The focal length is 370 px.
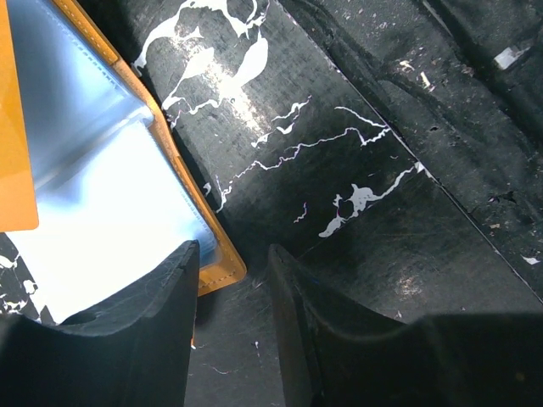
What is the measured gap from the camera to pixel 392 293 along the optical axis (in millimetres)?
148

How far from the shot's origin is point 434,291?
14.5 centimetres

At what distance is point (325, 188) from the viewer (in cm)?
14.1

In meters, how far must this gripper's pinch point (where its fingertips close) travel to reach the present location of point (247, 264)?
0.012

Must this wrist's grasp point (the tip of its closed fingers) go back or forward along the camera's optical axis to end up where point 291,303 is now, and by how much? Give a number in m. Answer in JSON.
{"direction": "back", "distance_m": 0.060}

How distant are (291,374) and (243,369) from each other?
0.305 feet

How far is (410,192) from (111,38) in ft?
0.421

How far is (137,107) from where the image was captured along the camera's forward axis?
5.51 inches

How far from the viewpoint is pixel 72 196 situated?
15.5 centimetres

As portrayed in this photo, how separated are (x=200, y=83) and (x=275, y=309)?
87 mm

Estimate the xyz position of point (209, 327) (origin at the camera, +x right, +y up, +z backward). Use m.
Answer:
(-0.029, -0.058, -0.170)

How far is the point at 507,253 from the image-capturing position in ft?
0.467

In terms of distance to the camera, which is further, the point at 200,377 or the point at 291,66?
the point at 200,377

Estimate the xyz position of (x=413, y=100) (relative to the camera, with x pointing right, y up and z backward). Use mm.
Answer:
(51, 37, -137)

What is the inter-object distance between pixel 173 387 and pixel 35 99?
0.405ft

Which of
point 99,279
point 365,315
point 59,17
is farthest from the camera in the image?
point 99,279

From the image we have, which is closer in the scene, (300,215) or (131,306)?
(131,306)

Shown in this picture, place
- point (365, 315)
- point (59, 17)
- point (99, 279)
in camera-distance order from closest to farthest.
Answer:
point (365, 315), point (59, 17), point (99, 279)

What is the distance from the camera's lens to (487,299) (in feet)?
0.466

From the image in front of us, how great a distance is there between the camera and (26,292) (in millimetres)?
187

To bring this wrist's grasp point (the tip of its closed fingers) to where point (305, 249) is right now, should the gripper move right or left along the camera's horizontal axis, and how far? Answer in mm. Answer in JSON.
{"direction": "right", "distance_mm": 29}

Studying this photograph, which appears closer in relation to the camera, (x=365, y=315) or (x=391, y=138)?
(x=365, y=315)

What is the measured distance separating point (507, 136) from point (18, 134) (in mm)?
167

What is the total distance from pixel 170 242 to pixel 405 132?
0.103 metres

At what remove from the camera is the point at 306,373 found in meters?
0.069

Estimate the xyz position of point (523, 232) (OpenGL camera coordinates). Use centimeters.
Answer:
(9.1, -1.1, -14.0)

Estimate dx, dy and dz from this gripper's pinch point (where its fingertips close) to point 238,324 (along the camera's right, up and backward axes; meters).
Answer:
(0.001, -0.036, -0.018)
